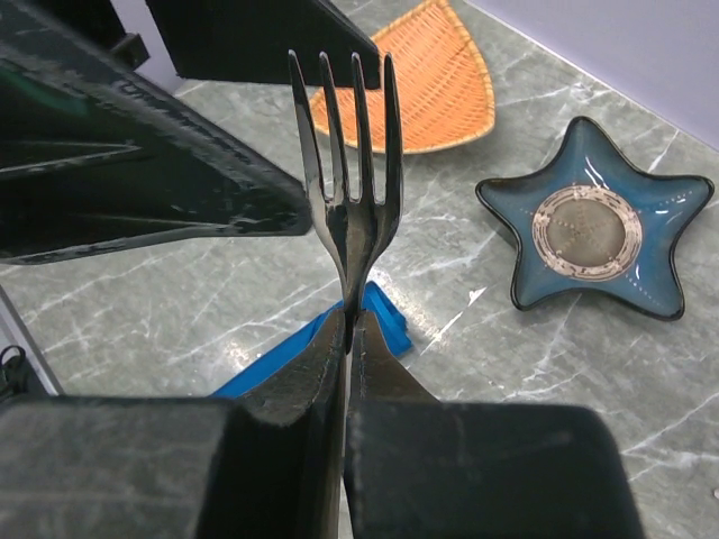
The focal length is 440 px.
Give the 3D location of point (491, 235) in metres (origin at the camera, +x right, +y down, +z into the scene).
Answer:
(0.135, -0.035, 0.481)

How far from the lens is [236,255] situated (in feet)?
1.743

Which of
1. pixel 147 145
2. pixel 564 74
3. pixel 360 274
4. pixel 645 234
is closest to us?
pixel 147 145

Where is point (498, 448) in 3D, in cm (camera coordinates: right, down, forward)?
(0.9, 1.3, 3.1)

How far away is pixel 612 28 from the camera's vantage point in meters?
0.455

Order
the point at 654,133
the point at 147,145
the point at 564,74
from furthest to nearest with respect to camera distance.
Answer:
1. the point at 564,74
2. the point at 654,133
3. the point at 147,145

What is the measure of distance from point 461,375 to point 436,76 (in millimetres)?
355

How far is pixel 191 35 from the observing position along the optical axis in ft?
0.487

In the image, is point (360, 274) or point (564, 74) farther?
point (564, 74)

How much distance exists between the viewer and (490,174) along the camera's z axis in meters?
0.501

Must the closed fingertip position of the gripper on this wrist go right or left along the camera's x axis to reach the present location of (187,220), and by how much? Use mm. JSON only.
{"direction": "left", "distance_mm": 38}

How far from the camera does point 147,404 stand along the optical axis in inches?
1.33

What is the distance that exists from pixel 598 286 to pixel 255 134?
0.446m

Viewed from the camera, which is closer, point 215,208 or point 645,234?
point 215,208

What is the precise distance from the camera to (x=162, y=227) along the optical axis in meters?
0.106

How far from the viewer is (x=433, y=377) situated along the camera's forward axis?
0.449 metres

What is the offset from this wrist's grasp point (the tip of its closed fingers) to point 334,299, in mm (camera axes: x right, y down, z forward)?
(-32, 17, 343)

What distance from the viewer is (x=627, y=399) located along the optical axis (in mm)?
411

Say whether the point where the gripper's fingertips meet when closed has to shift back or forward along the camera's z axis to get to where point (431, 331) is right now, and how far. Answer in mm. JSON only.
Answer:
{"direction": "forward", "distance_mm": 313}

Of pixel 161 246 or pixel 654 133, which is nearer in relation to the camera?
pixel 654 133

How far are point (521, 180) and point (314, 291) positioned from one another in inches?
9.98

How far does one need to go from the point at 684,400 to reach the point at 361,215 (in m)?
0.424

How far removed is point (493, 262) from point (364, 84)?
0.361 metres

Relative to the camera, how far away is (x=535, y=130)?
1.665 feet

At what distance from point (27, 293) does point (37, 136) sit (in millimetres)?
614

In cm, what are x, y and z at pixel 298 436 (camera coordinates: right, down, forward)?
(-0.7, 1.7, 4.4)

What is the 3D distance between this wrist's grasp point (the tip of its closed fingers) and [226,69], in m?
0.099
